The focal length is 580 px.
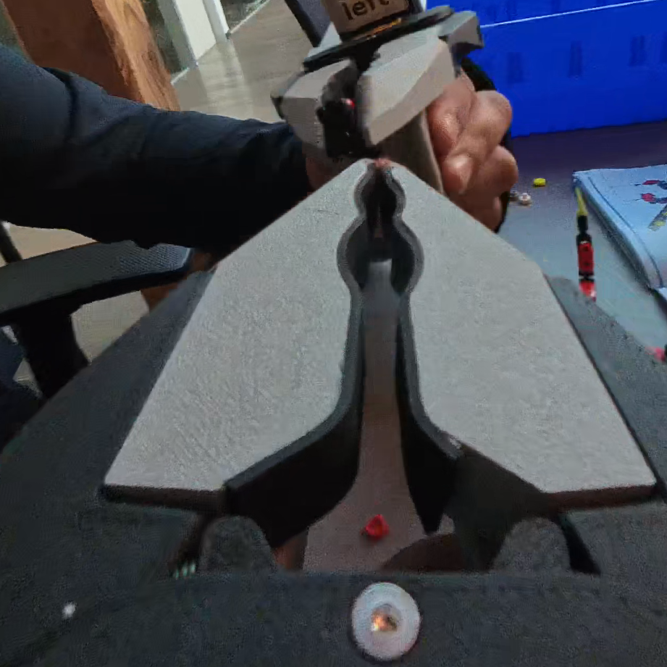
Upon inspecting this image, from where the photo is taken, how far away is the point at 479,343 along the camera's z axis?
3.28 inches

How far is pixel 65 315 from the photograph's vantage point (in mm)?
619

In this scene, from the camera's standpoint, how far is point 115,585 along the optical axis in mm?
64

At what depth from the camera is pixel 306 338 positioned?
0.281 feet

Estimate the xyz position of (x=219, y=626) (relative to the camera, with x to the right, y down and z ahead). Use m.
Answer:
(-0.009, 0.023, 0.056)

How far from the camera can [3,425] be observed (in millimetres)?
395

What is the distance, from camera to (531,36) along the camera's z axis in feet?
1.332

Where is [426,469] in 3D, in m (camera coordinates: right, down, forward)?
(0.012, 0.016, 0.078)

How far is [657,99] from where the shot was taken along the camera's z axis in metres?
0.424

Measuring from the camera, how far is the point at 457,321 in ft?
0.285

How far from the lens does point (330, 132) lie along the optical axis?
0.152 meters
